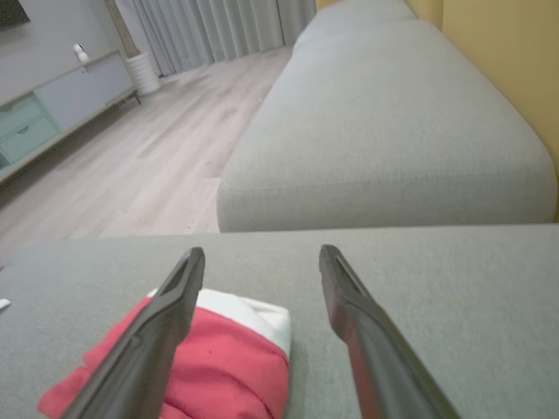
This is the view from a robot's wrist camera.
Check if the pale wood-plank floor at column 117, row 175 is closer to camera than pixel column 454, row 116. no
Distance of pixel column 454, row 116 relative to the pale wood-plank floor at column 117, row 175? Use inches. ~64.2 in
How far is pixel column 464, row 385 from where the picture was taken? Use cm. ~18.2 cm
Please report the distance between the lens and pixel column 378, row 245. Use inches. ~12.1 in
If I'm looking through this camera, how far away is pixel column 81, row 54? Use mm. ~2599 mm
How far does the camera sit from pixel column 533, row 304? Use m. ~0.221 m
